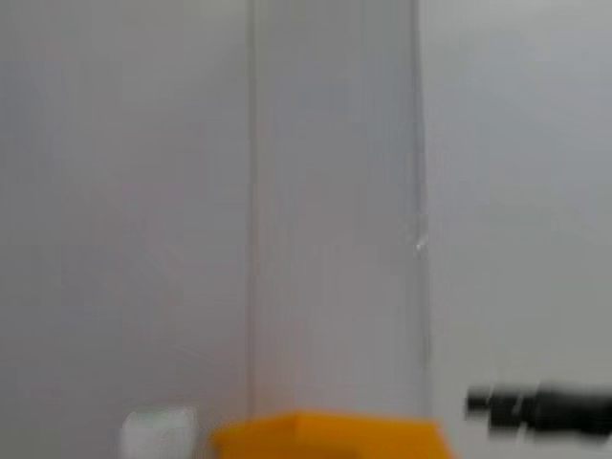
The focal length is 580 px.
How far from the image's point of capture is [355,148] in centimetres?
82.4

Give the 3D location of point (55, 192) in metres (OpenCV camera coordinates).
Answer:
(-0.202, -0.033, 0.487)

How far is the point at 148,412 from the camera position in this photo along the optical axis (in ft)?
1.751

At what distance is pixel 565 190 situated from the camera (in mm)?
848

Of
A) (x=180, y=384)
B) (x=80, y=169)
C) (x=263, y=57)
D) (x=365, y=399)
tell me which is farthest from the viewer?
(x=365, y=399)

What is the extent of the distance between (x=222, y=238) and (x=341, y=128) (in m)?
0.277

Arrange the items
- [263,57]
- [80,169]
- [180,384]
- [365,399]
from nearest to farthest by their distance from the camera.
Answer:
[80,169]
[180,384]
[263,57]
[365,399]

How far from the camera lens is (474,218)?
931mm

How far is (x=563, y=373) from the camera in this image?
0.831m

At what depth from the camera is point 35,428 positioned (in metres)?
0.456

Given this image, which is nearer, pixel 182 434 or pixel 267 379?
pixel 182 434

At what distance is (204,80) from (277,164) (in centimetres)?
13.5

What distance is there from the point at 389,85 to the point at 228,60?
13.36 inches

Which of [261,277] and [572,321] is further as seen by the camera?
[572,321]

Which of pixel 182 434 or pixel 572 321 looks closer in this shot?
pixel 182 434

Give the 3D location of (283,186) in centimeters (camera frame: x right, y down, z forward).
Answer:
(-1.9, -5.5, 70.4)

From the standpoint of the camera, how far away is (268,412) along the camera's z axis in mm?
644

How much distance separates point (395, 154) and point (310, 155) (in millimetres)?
208

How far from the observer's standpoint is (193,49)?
61.7cm

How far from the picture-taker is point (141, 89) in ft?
1.843

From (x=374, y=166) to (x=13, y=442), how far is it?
0.586m

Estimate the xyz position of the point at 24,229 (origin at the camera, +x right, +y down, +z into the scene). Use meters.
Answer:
(-0.217, -0.002, 0.465)

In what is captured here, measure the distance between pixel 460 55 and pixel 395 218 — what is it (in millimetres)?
307
